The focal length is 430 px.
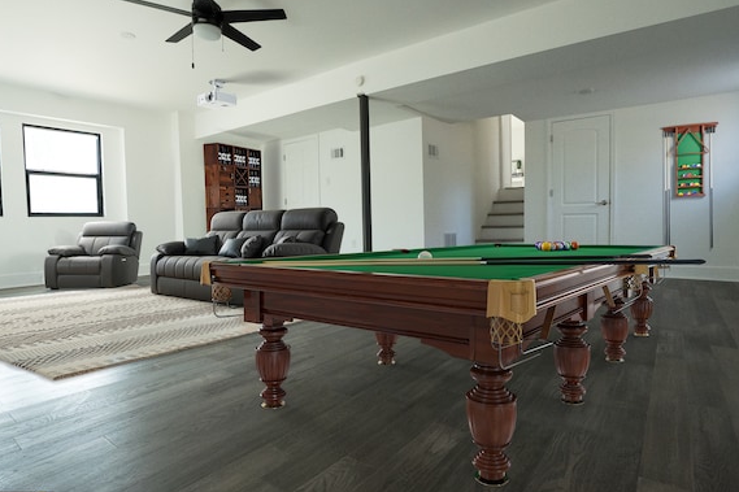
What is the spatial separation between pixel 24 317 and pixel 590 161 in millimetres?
7030

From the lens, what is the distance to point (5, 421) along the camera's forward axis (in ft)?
5.92

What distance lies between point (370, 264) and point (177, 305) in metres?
3.36

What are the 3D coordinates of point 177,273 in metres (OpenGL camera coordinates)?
(-2.06, -0.29, -4.72)

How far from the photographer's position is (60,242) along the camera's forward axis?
6.91 m

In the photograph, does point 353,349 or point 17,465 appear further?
point 353,349

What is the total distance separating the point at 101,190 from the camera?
7392mm

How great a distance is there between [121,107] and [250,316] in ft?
23.5

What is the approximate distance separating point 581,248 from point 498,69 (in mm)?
2529

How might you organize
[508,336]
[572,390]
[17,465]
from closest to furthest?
[508,336], [17,465], [572,390]

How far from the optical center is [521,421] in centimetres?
165

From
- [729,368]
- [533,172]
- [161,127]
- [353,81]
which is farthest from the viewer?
[161,127]

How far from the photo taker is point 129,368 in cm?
244

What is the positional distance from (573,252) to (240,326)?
2.47 m

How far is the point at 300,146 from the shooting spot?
27.4 feet

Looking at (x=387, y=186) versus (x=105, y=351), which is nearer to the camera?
(x=105, y=351)

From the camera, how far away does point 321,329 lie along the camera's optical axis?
3254 millimetres

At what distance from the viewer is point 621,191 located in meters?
6.03

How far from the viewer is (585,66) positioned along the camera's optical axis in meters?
4.26

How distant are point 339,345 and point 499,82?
360cm

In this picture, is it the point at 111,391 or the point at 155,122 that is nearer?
the point at 111,391

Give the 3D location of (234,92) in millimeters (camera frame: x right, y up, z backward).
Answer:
(-2083, 2374, -6720)

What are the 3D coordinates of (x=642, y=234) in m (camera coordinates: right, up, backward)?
(3.85, 0.17, -5.91)
